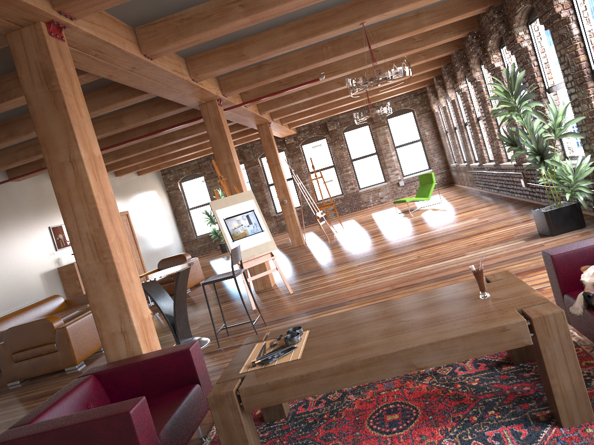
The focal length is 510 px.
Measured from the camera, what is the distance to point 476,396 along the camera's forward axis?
9.41 ft

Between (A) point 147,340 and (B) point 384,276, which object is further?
(B) point 384,276

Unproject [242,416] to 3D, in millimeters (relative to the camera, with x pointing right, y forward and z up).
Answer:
(-273, 2556, -1083)

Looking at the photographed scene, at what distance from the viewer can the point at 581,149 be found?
6726 millimetres

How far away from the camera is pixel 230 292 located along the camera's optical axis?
8.84 metres

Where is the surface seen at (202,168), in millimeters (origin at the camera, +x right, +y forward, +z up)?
(-3250, 17611, 1025)

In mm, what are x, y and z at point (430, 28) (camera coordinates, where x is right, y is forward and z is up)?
(2012, 7733, 2562)

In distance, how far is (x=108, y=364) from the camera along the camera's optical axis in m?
3.66

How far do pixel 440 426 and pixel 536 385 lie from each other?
0.59 metres

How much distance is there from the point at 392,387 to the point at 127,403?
63.8 inches

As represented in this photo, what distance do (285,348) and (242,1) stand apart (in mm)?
3448

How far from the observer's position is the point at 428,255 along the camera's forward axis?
7021 millimetres

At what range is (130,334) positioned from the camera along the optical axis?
3723 mm

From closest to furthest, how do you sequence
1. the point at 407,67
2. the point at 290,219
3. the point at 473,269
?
the point at 473,269, the point at 407,67, the point at 290,219

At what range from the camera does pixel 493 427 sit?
252 centimetres

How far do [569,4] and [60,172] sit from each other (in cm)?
560

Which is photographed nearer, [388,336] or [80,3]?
[388,336]

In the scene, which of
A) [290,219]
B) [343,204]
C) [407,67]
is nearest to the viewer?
[407,67]

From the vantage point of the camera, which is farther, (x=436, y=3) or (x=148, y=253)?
(x=148, y=253)

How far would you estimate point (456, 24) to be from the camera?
29.1 feet

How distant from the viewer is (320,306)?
5988 mm

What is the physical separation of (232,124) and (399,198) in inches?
297

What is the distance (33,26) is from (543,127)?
5.20m
